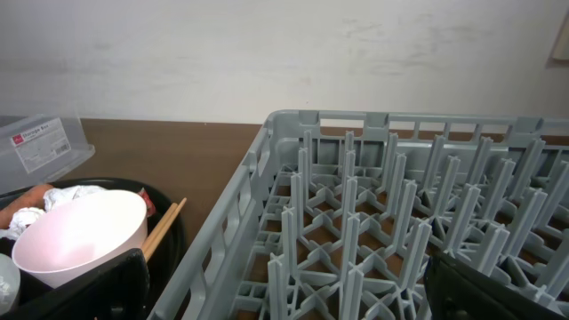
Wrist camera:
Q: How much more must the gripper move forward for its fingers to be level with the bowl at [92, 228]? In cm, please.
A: Around 20.3 centimetres to go.
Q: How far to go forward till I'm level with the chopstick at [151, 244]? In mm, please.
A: That'd be 167 millimetres.
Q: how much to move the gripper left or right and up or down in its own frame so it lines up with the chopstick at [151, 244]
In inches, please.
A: Shift 5.5 inches to the left and 5.4 inches down.
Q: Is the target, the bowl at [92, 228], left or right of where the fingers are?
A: Left for the bowl at [92, 228].
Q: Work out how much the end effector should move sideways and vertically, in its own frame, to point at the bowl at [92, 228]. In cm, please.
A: The alignment correction needed for the bowl at [92, 228] in the gripper's frame is 22.8 centimetres to the left and 14.5 centimetres down.
